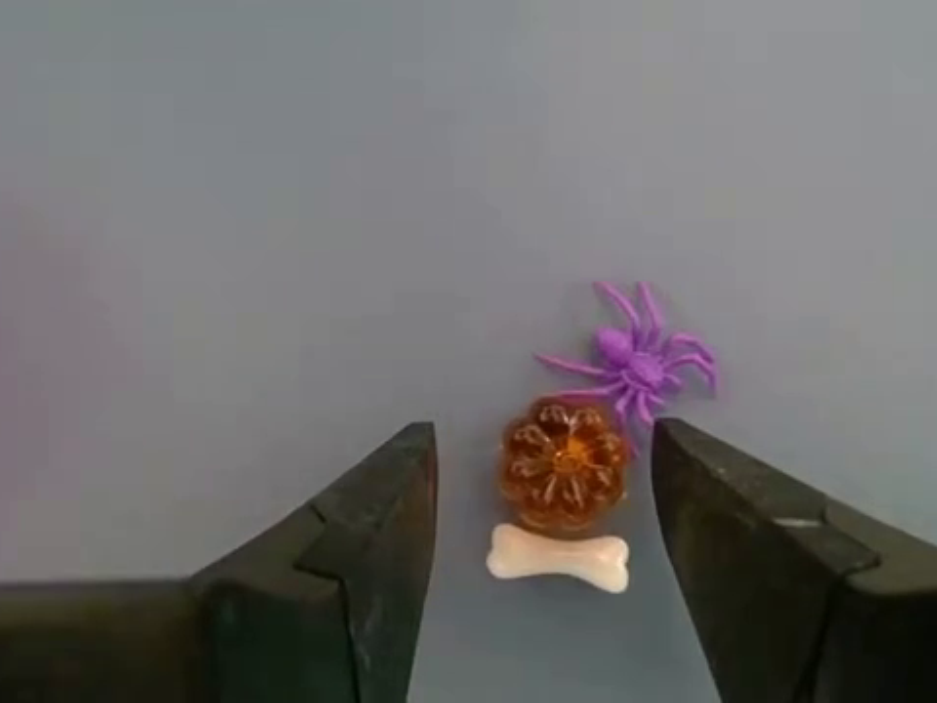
1. To head to the white bone, should the purple spider move down or up in the image?
down
2. From the camera's perspective, does the hand sit right or left of the purple spider?
left
